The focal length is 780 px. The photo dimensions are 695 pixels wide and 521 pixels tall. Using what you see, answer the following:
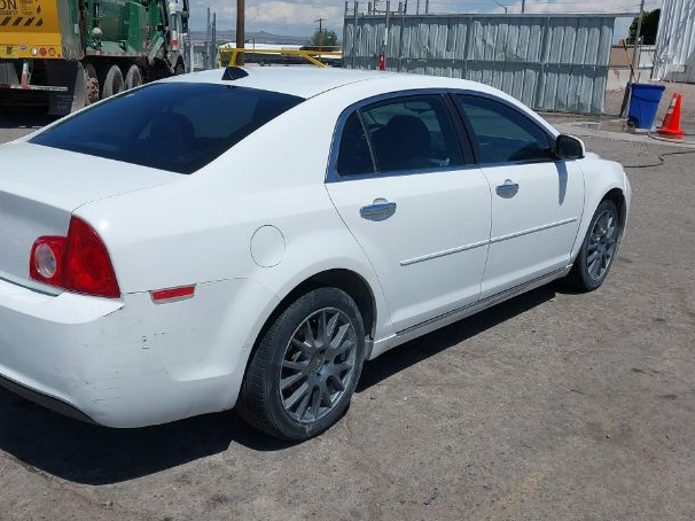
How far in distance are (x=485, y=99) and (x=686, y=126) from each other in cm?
1588

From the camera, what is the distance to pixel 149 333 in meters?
2.78

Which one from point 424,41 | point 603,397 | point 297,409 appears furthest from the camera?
point 424,41

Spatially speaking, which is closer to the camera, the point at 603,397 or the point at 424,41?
the point at 603,397

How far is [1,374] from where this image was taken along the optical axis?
2925 millimetres

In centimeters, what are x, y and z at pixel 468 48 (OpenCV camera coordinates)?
(348, -610, 2281)

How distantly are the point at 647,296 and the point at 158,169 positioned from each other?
4.07m

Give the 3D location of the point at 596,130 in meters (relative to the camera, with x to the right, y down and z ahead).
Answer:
(5.37, -2.81, 17.18)

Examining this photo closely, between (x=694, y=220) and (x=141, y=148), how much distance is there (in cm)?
682

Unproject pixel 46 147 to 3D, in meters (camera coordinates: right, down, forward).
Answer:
(-1.43, -0.54, 3.64)

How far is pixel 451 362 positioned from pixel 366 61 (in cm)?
2190

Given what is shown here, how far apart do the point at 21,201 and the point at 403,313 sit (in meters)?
1.89

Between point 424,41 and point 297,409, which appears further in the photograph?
point 424,41

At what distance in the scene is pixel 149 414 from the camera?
2.89 meters

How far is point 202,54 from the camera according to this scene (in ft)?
97.8

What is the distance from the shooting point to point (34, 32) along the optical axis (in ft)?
43.3

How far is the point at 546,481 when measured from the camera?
3301 millimetres

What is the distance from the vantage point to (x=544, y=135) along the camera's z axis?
198 inches

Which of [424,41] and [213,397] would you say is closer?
[213,397]

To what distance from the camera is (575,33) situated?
20697 mm

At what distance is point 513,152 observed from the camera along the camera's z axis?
15.7 feet

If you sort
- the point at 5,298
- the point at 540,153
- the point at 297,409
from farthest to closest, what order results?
the point at 540,153 → the point at 297,409 → the point at 5,298

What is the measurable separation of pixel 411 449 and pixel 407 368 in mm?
919
